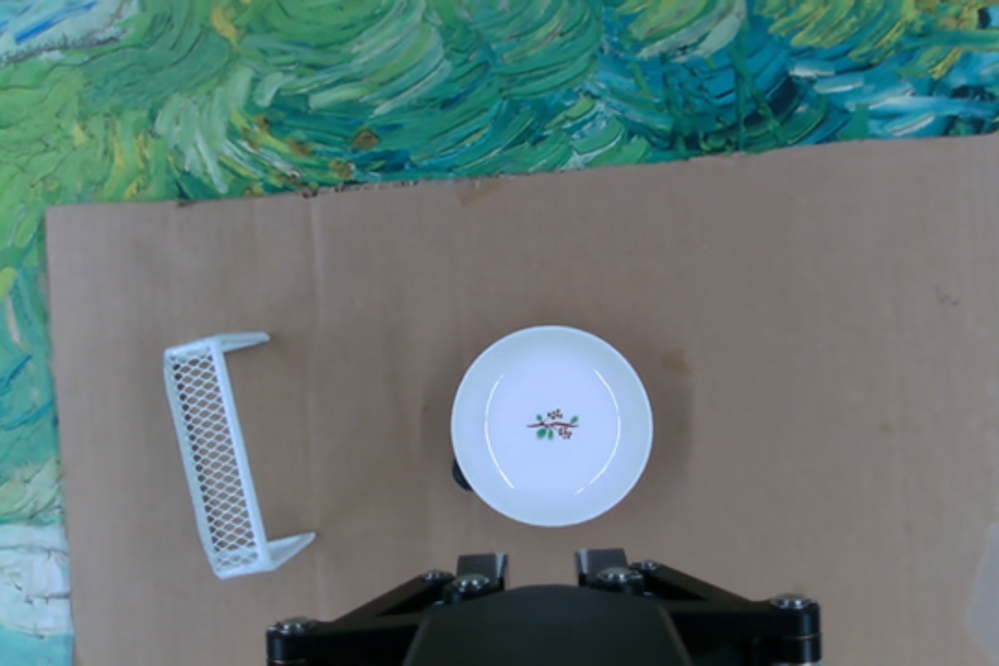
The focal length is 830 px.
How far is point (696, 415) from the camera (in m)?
0.44
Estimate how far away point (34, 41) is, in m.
0.47
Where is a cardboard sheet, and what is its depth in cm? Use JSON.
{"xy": [826, 287], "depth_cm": 43.1}
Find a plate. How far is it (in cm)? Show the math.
Location: (554, 428)
Edges: (452, 426), (652, 426)
Size in the image = 652 - 452 = 200 px
Real size ≈ 10.3 cm
Depth = focal length × real size / size in the image = 830 × 10.3 / 200 = 42.7 cm
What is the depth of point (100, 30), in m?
0.47
